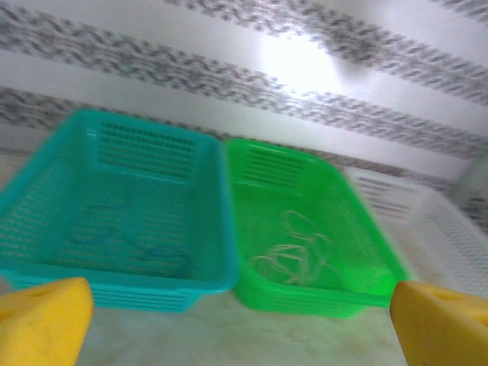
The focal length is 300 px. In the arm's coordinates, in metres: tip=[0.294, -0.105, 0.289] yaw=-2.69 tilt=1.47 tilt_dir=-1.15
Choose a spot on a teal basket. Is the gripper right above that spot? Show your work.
Teal basket: pixel (46, 198)
Where the gripper would land: below the picture
Offset right in the picture ~ -0.203 m
Offset up in the picture ~ 0.263 m
Picture right, in the arm's axes = (cos(yaw), sin(yaw)) = (cos(-2.69), sin(-2.69)) = (-0.900, -0.436)
Picture up, in the arm's axes = (-sin(yaw), cos(yaw)) = (0.436, -0.900)
Move = offset right * picture right + offset up * picture up = -0.203 * (-0.900, -0.436) + 0.263 * (0.436, -0.900) = (0.297, -0.148) m
New position = tip + move = (0.294, -0.105) + (0.297, -0.148) = (0.591, -0.253) m
Length of the move = sqrt(0.297**2 + (-0.148)**2) = 0.332 m
Lined up (within 0.02 m)? 0.332 >= 0.02, so no
